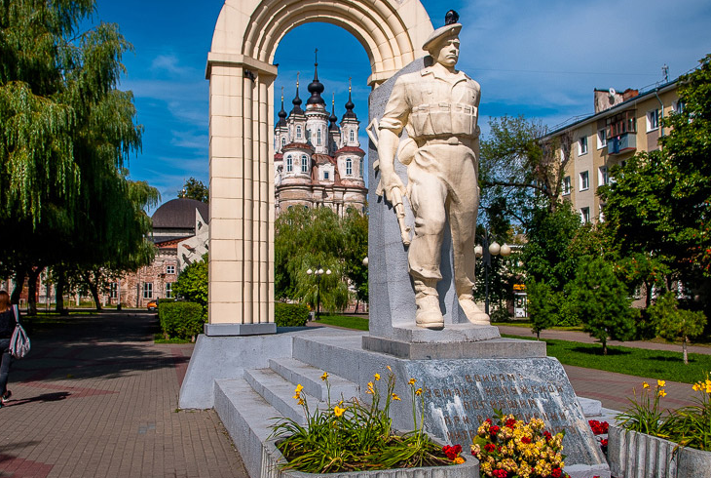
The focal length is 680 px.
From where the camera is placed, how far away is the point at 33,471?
6192 mm

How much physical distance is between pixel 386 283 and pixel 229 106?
14.8 feet

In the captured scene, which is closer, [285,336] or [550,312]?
[285,336]

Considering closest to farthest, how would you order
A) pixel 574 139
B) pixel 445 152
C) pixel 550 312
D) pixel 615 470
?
pixel 615 470 < pixel 445 152 < pixel 550 312 < pixel 574 139

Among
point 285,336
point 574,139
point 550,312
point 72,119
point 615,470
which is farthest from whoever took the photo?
point 574,139

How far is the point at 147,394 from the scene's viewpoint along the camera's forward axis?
11.2 meters

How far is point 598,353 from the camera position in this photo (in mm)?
19163

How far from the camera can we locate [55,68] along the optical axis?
60.2ft

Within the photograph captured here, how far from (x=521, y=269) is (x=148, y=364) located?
2639 cm

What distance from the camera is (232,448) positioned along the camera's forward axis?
23.5ft

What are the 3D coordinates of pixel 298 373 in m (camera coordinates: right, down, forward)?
(-0.64, 1.52, 7.76)

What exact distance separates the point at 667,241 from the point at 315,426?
25565mm

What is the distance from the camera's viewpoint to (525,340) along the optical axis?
20.0ft

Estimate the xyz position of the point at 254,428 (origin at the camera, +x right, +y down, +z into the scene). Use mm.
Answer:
(-858, 1622, 5889)

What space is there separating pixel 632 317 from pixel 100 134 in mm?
16127

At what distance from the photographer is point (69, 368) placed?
49.8 ft

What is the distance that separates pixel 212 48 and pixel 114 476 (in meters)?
6.47

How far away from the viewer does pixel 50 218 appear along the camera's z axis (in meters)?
17.5

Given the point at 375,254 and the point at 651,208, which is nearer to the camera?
the point at 375,254

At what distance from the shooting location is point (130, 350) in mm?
19981

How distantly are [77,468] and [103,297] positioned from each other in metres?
78.1

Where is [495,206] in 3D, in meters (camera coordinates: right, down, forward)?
(7.87, -1.83, 38.08)

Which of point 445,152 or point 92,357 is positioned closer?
point 445,152
